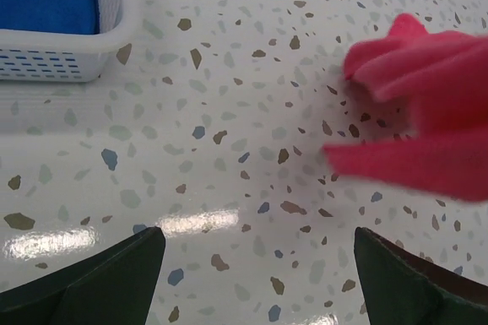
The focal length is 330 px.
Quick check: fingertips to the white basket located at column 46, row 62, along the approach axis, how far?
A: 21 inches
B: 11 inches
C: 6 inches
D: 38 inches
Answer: C
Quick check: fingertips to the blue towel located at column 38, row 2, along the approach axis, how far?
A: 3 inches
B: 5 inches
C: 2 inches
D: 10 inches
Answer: D
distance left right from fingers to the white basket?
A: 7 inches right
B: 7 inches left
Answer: B
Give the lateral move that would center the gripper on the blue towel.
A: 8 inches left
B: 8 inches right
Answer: A
